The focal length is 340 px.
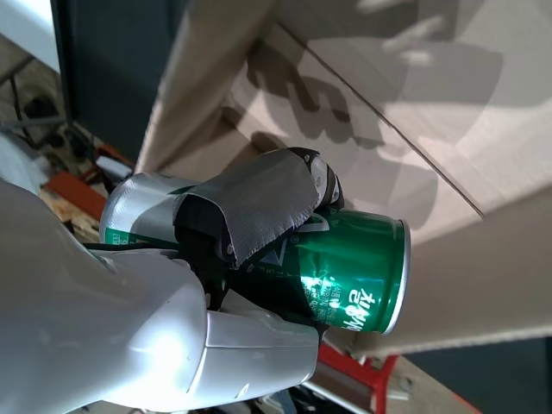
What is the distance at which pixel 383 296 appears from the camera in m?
0.12

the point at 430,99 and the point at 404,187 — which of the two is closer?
the point at 430,99

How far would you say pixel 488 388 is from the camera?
348mm

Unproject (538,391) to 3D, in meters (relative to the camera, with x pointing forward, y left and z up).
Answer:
(0.317, -0.246, -0.172)

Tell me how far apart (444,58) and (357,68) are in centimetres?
4.5

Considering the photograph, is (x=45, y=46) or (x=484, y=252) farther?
(x=45, y=46)

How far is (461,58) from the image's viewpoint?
0.542ft

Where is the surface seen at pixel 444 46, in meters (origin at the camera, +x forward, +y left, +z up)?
(0.164, -0.082, 0.080)

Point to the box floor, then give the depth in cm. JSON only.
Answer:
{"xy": [405, 103], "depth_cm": 19.3}

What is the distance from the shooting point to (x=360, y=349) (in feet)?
0.74

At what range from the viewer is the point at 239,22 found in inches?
6.32

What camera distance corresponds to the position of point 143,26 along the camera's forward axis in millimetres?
245

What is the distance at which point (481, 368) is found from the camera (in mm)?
331

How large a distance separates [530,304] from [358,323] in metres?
0.09

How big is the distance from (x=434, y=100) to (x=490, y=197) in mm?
71

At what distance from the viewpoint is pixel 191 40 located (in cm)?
12.8

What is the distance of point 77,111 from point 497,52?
0.39 meters

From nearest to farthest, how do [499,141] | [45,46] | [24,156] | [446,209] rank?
[499,141] < [446,209] < [45,46] < [24,156]
